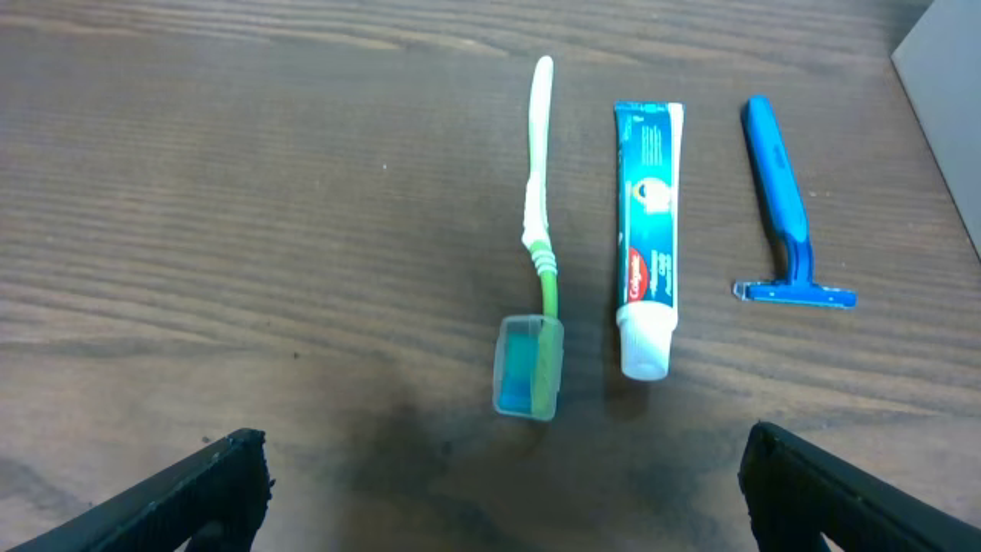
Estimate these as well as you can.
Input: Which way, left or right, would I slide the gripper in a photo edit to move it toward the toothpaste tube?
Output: Right
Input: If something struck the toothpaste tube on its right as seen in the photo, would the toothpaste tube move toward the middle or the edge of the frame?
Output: The middle
